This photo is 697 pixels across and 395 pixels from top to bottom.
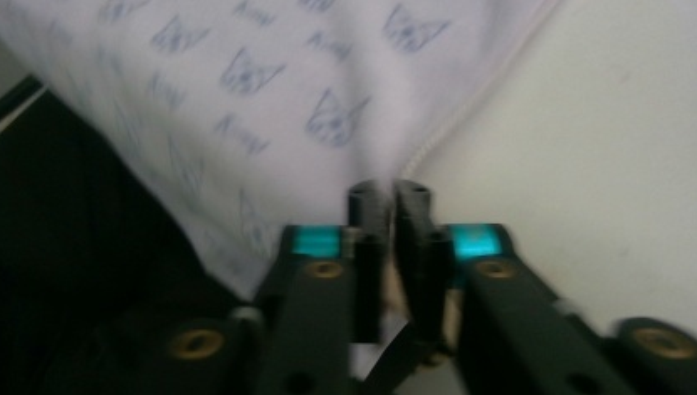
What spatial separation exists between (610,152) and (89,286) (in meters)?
0.360

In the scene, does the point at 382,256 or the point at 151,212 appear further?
the point at 151,212

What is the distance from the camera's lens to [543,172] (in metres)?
0.130

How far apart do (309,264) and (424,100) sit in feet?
0.293

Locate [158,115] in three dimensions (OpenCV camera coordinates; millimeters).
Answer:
(-89, -39, 170)

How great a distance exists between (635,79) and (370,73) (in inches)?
3.98

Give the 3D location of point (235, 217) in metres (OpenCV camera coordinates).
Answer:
(-0.049, 0.009, 0.160)

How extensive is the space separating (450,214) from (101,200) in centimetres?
31.3

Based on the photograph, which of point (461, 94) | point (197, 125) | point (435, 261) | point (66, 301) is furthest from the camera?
point (66, 301)

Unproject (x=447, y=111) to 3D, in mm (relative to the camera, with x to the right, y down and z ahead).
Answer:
(36, -31, 132)

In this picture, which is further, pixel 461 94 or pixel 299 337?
pixel 461 94

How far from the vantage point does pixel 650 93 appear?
0.135 m

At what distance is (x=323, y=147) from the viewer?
0.443 feet

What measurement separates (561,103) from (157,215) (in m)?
0.309

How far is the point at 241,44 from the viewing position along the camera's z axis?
0.568ft

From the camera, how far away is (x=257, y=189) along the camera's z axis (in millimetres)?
142

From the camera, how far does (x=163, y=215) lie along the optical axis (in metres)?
0.316

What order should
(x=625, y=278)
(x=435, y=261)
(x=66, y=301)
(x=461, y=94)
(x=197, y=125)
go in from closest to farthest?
(x=435, y=261)
(x=625, y=278)
(x=461, y=94)
(x=197, y=125)
(x=66, y=301)

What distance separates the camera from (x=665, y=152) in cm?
12.5

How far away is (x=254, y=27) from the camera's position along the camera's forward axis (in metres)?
0.177

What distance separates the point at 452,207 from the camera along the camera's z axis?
117mm

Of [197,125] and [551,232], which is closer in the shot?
[551,232]

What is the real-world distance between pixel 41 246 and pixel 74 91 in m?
0.165
